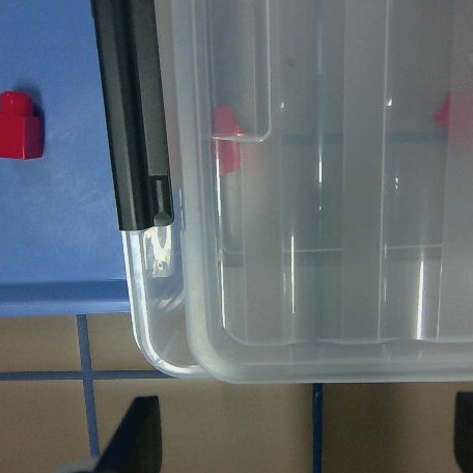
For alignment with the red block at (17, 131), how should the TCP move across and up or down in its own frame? 23.3 centimetres to the left / 11.5 centimetres up.
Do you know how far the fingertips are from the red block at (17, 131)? 37.6 centimetres.
